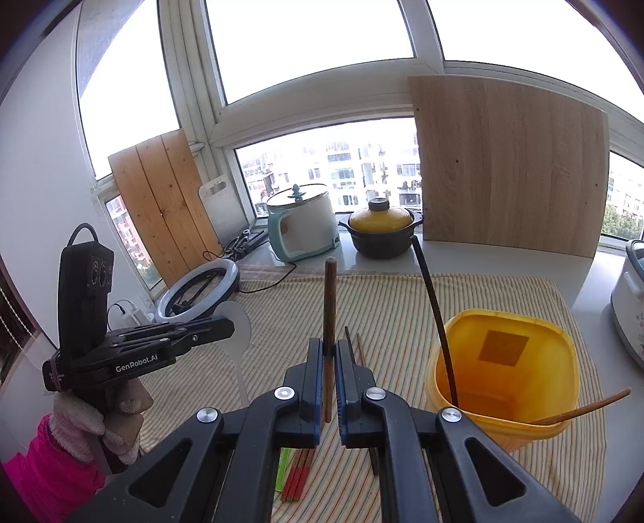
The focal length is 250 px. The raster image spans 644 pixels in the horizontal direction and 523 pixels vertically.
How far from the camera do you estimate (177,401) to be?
0.328 m

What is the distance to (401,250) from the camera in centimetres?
54.4

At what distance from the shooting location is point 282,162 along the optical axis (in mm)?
737

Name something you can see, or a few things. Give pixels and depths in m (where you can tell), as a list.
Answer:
- black chopstick (436,309)
- yellow container (503,354): 0.207 m
- translucent spoon (238,330): 0.220 m

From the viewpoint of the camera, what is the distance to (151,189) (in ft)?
1.706

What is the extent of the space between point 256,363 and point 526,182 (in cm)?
69.3

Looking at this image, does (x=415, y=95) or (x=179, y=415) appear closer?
(x=179, y=415)

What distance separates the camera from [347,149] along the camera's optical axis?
2.126 feet

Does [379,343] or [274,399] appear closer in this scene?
[274,399]

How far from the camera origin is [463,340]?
218mm

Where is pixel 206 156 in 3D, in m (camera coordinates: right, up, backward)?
(-0.405, 0.421, -0.703)

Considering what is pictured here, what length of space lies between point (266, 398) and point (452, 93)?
61.7cm

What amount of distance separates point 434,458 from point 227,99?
0.924 metres

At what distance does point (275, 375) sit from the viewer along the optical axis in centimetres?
35.2

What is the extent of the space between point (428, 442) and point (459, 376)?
23.1 centimetres

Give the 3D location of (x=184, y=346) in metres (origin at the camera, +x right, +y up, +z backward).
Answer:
(-0.116, -0.056, -0.176)

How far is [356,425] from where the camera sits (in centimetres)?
6.7

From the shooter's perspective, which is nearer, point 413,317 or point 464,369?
point 464,369
